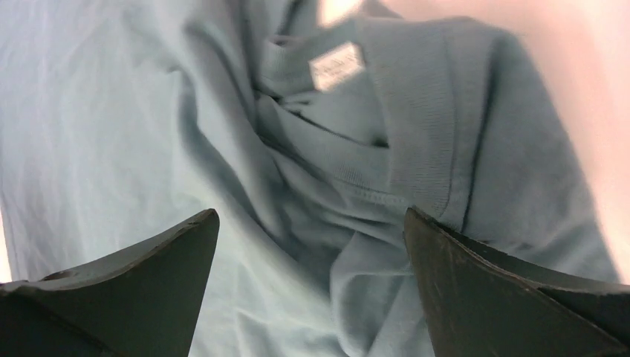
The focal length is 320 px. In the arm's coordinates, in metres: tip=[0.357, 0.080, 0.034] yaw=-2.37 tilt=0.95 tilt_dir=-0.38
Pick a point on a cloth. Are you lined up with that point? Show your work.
Cloth: pixel (158, 77)
Spot straight below the gripper: (328, 211)
Gap right in the image ≈ -0.137 m
Gap up in the image ≈ 0.087 m
Image right, in the arm's axes = (cos(yaw), sin(yaw)) = (cos(-2.37), sin(-2.37)) = (-0.717, -0.697)
Image up, in the arm's axes = (-sin(yaw), cos(yaw)) = (0.697, -0.717)
Move = gap right × image right + gap up × image up = -0.137 × (-0.717, -0.697) + 0.087 × (0.697, -0.717) = (0.159, 0.033) m
Goal = tip + move = (0.357, 0.080) + (0.159, 0.033) = (0.516, 0.113) m
Distance to move = √(0.159² + 0.033²) = 0.162 m
Lined up (within 0.02 m)? 0.162 ≥ 0.02, so no
